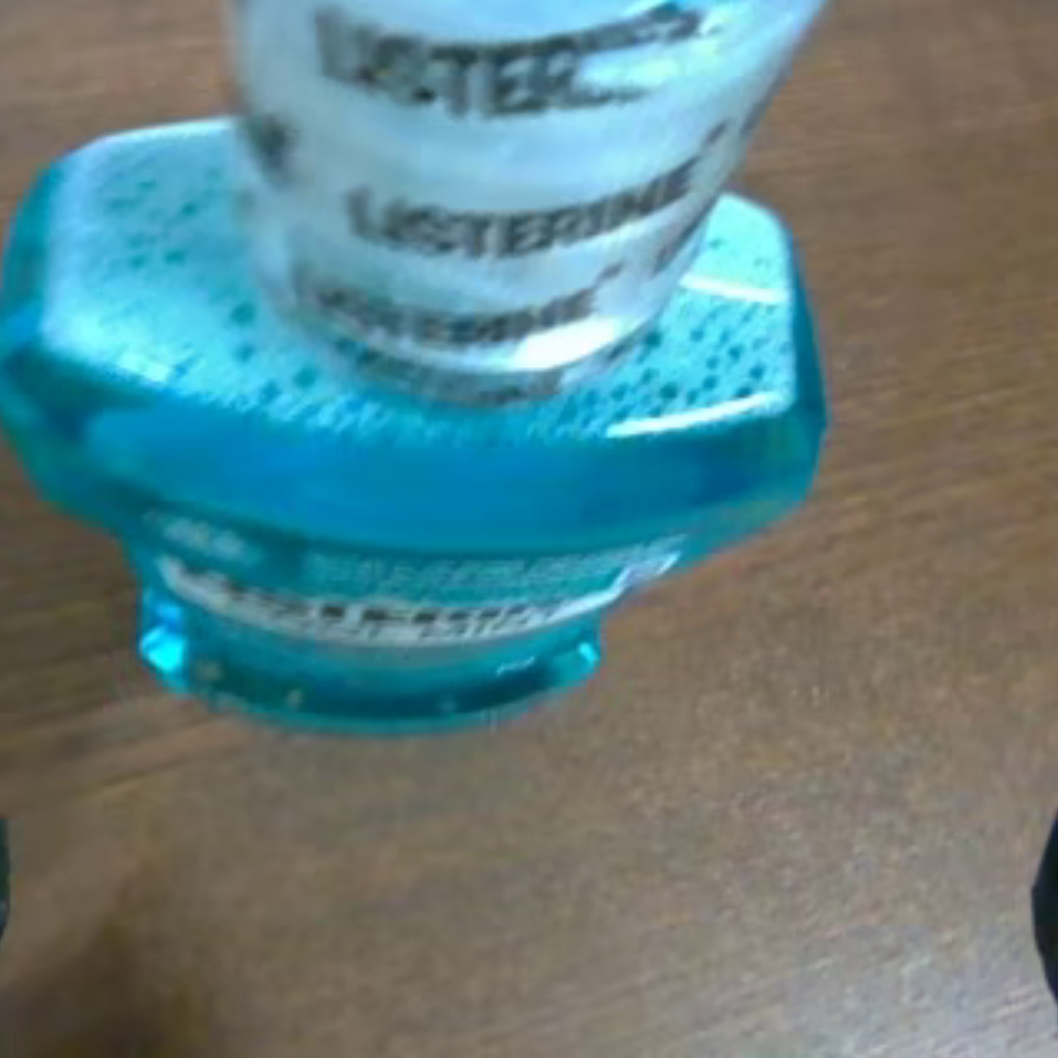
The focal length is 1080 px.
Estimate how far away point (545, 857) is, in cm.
20.0
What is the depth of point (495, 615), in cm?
11.7
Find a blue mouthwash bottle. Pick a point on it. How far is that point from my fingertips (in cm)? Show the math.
Where the fingertips would meet: at (516, 855), depth ≈ 9.5 cm
Blue mouthwash bottle: at (399, 366), depth ≈ 7.7 cm
Forward = object depth - fingertip depth = 7.7 - 9.5 = -1.8 cm
Right of the fingertips ≈ -0.8 cm
Down from the fingertips ≈ -4.2 cm
Total distance = √(forward² + right² + down²) = √((-1.8)² + (-0.8)² + (-4.2)²) = 4.6 cm
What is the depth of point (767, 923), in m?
0.20
